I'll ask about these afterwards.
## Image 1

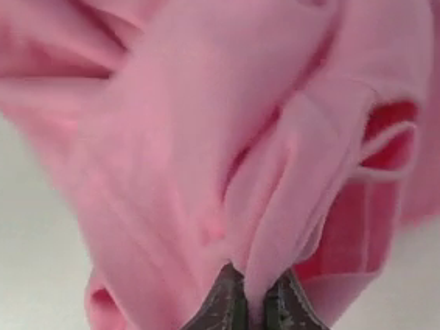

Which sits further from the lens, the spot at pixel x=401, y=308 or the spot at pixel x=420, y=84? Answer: That would be the spot at pixel x=401, y=308.
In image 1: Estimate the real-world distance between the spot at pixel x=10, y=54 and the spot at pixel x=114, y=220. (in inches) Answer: Roughly 4.8 in.
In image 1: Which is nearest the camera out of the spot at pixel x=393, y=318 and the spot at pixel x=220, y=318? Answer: The closer one is the spot at pixel x=220, y=318.
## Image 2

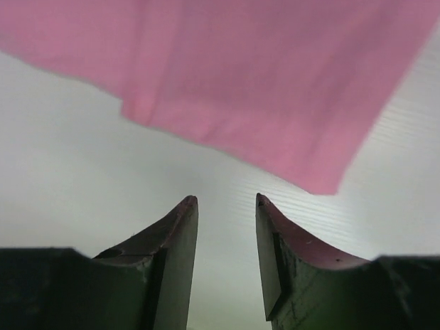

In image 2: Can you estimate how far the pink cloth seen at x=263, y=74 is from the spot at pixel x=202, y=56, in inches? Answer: About 2.0 in.
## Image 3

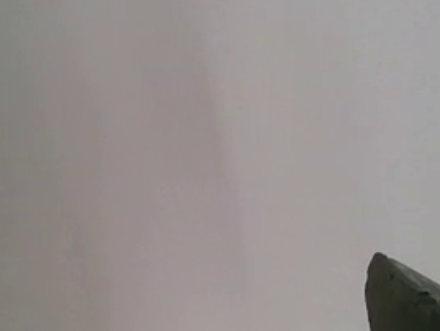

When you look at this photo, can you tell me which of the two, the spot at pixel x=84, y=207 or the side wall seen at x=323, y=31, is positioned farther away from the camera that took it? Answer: Probably the spot at pixel x=84, y=207.
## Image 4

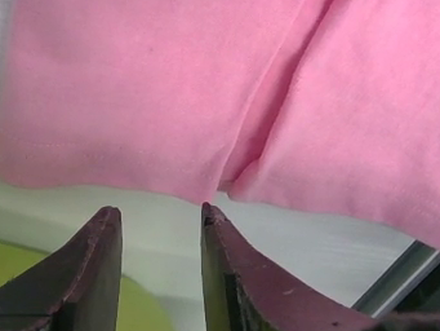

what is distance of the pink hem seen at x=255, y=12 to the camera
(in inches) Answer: Around 7.2 in.
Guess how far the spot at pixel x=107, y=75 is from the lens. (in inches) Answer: Depth: 7.3 in.
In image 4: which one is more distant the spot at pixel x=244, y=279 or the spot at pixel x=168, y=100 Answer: The spot at pixel x=168, y=100 is the farther one.
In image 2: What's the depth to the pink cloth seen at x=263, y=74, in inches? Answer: Looks like 8.8 in.
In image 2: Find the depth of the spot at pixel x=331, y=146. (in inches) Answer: The camera is 9.1 in from the spot at pixel x=331, y=146.
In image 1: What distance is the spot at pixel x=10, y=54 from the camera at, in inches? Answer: 12.4 in or so.
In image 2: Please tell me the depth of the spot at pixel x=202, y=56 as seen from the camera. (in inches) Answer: 9.0 in, roughly.
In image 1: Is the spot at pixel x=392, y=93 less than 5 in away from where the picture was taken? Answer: nope
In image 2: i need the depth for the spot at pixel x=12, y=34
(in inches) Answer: The depth is 9.9 in.
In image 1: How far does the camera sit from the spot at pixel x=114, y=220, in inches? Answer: Depth: 9.6 in.
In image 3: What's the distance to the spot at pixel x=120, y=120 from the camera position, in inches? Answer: Roughly 9.7 in from the viewpoint.
